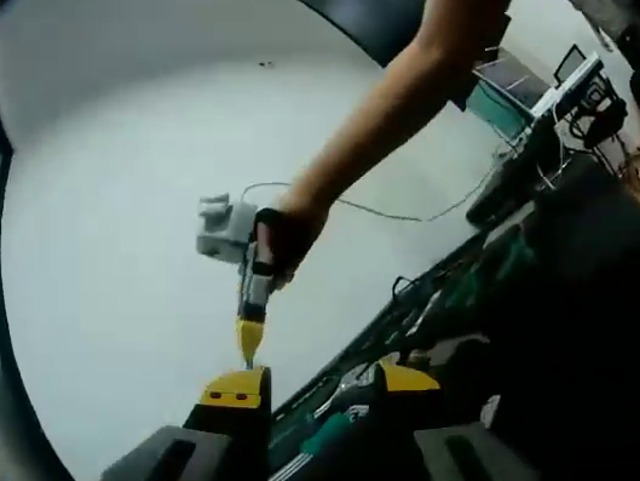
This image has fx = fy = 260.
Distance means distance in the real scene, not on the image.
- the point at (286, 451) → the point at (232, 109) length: 124.8 cm
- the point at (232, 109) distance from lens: 104.5 cm
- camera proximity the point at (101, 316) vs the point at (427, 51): the point at (427, 51)
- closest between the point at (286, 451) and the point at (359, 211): the point at (286, 451)
